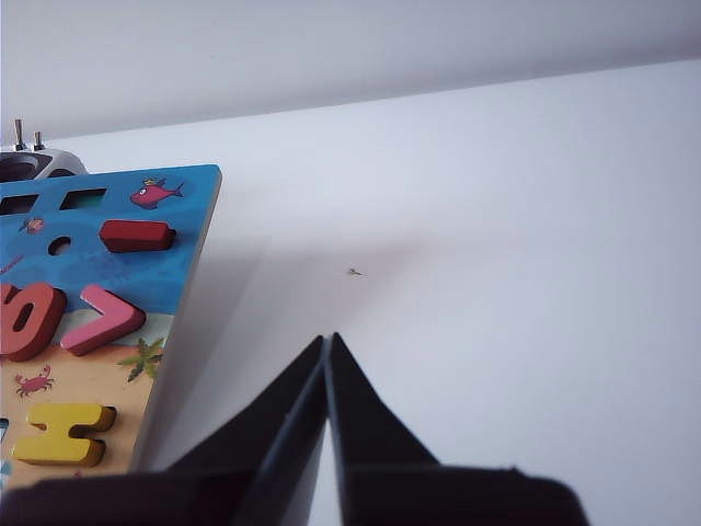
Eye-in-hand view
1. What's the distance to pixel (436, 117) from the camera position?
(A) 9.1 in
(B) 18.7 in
(B) 18.7 in
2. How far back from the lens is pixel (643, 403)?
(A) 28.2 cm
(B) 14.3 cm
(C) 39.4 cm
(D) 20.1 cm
(D) 20.1 cm
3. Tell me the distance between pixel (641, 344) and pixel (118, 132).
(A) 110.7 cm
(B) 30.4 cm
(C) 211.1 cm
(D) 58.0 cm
(D) 58.0 cm
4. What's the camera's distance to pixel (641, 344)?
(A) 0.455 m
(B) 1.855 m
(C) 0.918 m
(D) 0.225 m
(D) 0.225 m
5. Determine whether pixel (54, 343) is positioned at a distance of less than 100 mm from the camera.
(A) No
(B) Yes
(A) No
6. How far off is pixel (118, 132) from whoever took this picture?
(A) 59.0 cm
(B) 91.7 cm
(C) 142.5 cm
(A) 59.0 cm
